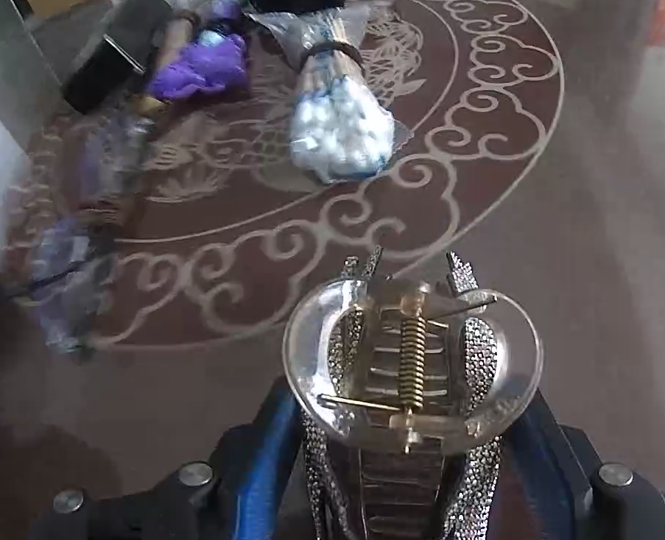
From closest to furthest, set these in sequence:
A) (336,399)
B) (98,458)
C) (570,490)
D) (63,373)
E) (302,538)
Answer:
(570,490) < (336,399) < (302,538) < (98,458) < (63,373)

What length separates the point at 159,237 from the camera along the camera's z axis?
0.646 ft

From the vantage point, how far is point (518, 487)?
0.371ft

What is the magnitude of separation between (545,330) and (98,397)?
0.559ft

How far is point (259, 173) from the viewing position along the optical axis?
20.2 centimetres

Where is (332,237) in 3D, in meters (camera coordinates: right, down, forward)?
(0.000, -0.012, 0.174)

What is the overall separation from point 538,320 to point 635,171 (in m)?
0.087

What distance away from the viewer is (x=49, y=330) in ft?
0.611

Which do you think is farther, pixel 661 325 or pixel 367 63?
pixel 367 63

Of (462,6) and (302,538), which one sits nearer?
(302,538)

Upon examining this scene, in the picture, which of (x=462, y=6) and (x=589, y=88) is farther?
(x=462, y=6)

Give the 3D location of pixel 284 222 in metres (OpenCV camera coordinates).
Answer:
(-0.020, -0.019, 0.184)

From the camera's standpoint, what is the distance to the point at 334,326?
10.2 cm

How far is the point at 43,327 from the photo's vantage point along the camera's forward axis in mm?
188

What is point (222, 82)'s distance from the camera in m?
0.234

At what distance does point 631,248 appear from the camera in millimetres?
142

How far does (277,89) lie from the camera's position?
9.29 inches

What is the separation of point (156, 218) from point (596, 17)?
28.8 cm

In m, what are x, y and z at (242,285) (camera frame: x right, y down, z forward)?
(-0.035, 0.006, 0.172)

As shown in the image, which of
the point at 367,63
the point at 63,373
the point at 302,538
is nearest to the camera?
the point at 302,538

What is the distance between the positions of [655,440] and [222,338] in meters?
0.152

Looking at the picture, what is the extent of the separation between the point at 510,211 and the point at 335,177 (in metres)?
0.069

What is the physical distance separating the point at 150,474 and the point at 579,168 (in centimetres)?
20.5
